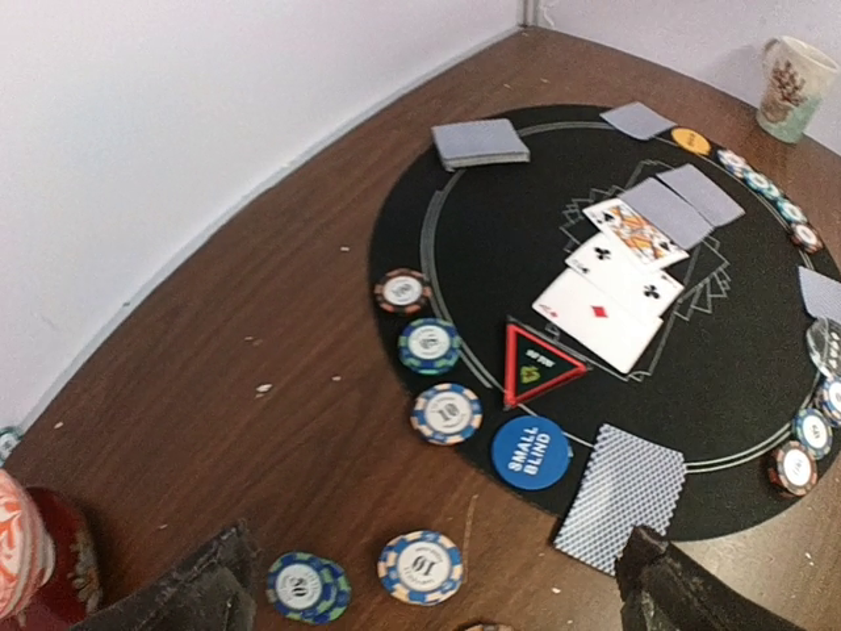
The sideways correction needed to align the end effector with the red-triangle marker @ column 539, row 367 is 0.069 metres to the right.
Along where the gripper points, the separation between its tips and the red-triangle marker @ column 539, row 367 is 0.194 metres.
